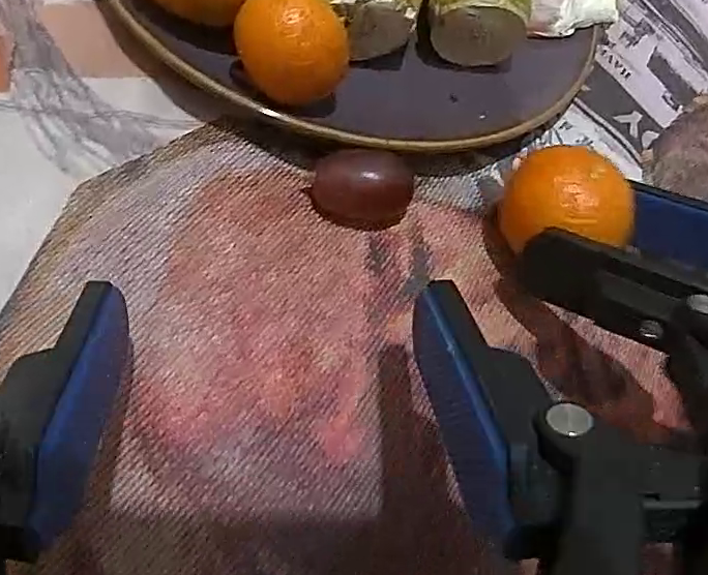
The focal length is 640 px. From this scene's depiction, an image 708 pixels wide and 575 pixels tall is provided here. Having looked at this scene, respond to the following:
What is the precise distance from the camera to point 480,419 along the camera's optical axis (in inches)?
3.30

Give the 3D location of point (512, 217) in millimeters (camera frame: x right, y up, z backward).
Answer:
(41, 17, -162)

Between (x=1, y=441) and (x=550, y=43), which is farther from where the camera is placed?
(x=550, y=43)

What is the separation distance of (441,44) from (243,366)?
0.122m

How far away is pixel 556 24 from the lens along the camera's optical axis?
0.212 metres

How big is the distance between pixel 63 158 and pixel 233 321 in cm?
6.2

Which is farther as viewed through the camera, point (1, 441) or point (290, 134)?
point (290, 134)

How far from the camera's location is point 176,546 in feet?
0.400

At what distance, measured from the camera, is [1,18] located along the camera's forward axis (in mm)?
159

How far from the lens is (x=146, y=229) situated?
0.152 m

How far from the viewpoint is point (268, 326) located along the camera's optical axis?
150mm

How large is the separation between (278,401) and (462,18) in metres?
0.128

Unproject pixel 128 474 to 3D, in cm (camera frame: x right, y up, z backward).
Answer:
(-4.6, -4.2, -12.6)

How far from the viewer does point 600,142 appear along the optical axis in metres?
0.203

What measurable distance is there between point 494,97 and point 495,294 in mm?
68

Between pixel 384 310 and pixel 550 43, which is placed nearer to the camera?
pixel 384 310

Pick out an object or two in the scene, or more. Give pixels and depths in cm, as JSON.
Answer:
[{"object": "small dark-red fruit", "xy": [361, 184], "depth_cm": 16.2}]

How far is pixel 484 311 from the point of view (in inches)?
6.60
